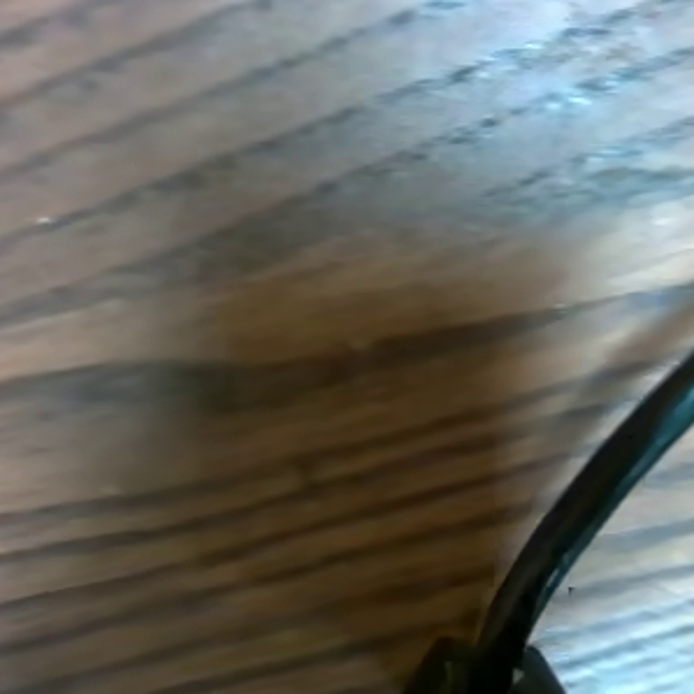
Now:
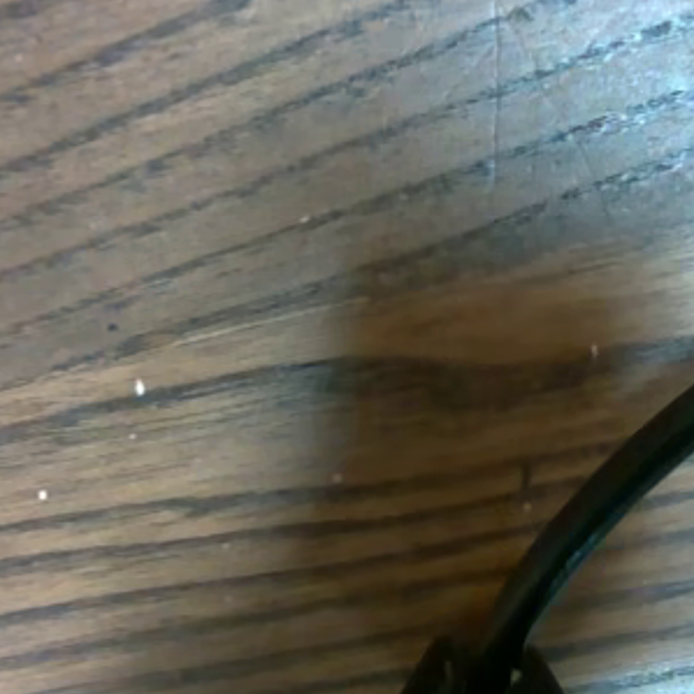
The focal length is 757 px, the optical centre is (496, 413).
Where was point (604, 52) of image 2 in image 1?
[347, 41]
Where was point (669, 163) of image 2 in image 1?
[422, 153]
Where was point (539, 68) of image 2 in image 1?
[283, 57]
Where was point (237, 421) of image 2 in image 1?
out of view
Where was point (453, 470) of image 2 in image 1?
[229, 473]
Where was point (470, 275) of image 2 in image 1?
[227, 273]
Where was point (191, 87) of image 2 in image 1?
out of view
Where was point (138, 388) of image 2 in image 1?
out of view
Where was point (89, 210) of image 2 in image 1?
out of view
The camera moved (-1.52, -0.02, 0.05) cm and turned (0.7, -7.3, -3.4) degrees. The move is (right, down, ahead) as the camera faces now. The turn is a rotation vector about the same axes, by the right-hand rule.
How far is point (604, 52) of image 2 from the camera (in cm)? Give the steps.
In image 1: (347, 41)
Lens distortion: small
With the camera's turn undone = (347, 41) rotated by (-0.7, 7.3, 3.4) degrees = (467, 53)
Disparity in x = 467 - 604 = -137 px
Pixels from centre = 467 - 496 = -29 px
Depth = (focal length * move right - pixels from centre * move ahead) / disparity = (757 * (-1.52) - (-29) * 0.05) / (-137) = (-1150.64 - (-1.45)) / (-137) = -1149.19 / (-137) = 8.4 cm
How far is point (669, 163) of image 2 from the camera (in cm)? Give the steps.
In image 1: (422, 153)
Lens distortion: small
With the camera's turn undone = (422, 153) rotated by (-0.7, 7.3, 3.4) degrees = (534, 163)
Disparity in x = 534 - 669 = -135 px
Pixels from centre = 534 - 496 = 38 px
Depth = (focal length * move right - pixels from centre * move ahead) / disparity = (757 * (-1.52) - 38 * 0.05) / (-135) = (-1150.64 - 1.9) / (-135) = -1152.54 / (-135) = 8.5 cm
